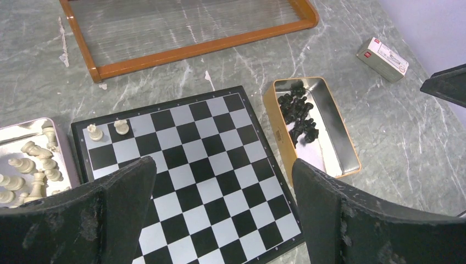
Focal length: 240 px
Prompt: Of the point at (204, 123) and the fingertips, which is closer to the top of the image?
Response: the point at (204, 123)

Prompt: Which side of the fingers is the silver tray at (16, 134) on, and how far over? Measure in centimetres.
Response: left: 27.8

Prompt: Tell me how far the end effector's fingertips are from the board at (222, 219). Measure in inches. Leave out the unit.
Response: 8.8

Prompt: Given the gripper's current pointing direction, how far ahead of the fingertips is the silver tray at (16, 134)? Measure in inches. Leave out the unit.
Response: 4.3

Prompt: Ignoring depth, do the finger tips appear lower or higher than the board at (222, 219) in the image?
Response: higher

